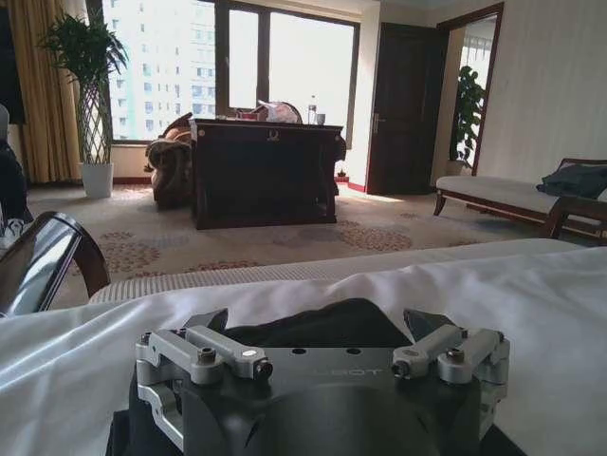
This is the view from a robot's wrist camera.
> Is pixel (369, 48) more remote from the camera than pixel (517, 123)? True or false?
true
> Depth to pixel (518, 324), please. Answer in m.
0.30 m
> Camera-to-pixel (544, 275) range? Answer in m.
0.40 m
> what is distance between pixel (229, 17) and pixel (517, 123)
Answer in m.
3.67 m
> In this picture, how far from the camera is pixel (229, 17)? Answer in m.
4.76 m
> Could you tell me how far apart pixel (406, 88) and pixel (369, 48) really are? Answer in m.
0.66 m
